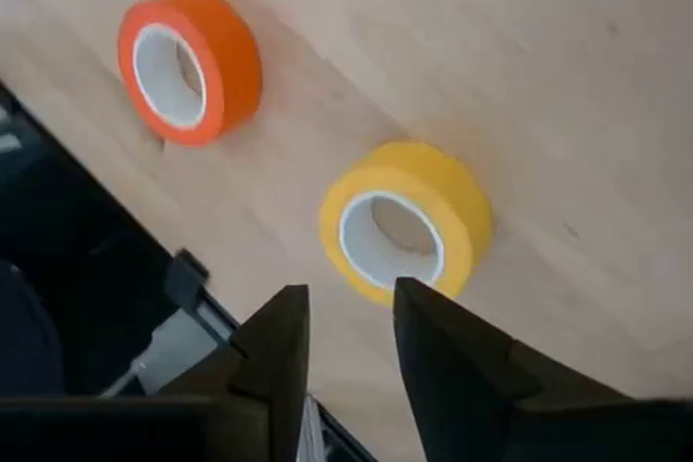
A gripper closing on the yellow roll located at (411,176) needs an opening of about 62 mm.
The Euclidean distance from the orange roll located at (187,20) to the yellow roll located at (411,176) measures 102 mm.
